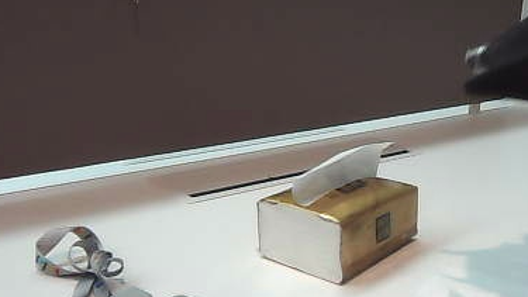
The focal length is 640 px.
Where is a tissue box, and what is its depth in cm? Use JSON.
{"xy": [330, 238], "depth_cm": 55.3}
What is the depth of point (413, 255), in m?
0.62
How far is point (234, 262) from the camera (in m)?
0.60
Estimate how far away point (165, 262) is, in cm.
59.4
